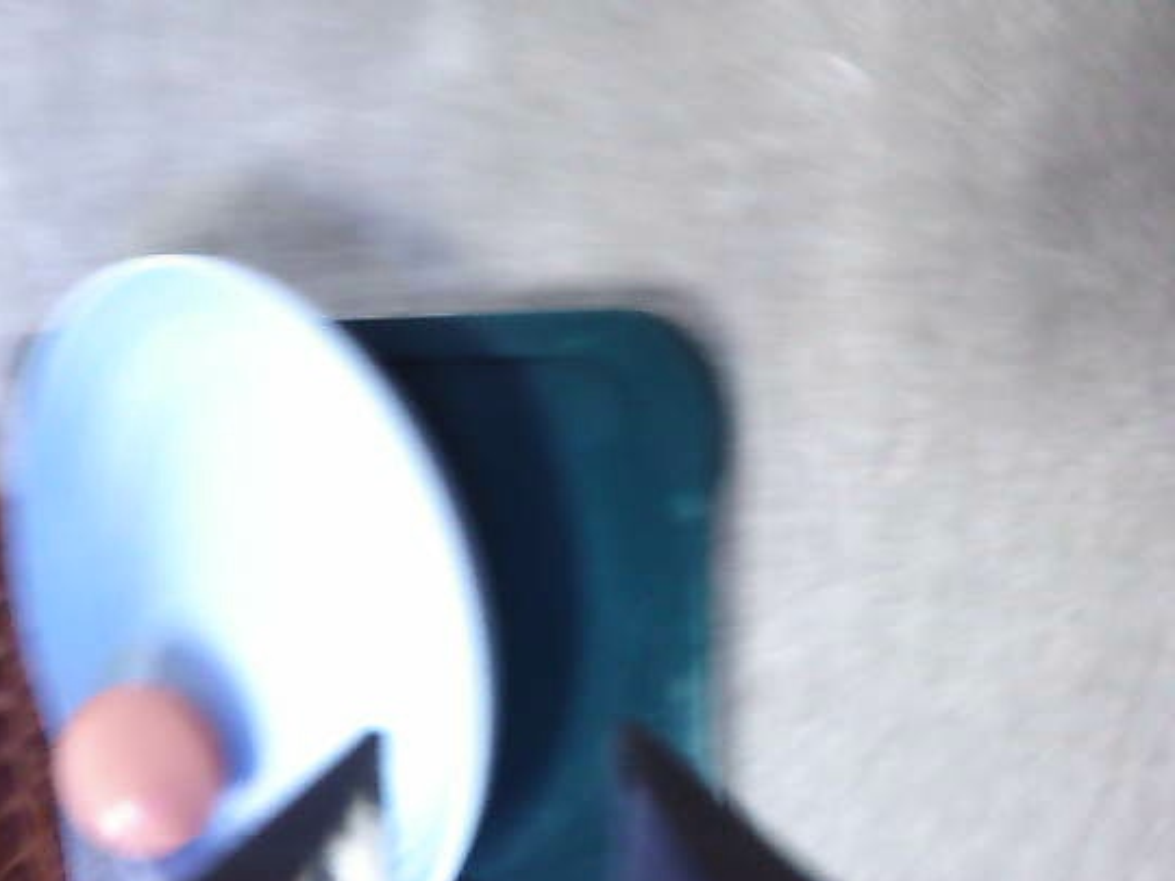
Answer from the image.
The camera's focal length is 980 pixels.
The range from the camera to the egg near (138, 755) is 28.1 cm.
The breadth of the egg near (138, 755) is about 5.1 cm.
